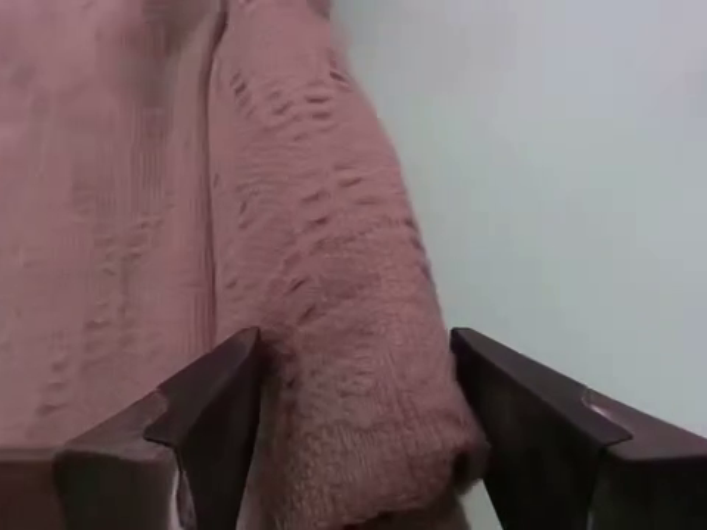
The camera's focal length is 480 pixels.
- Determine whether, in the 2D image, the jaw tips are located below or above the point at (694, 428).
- above
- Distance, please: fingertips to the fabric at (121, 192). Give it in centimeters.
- ~11.4 cm
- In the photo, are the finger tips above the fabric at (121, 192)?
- no
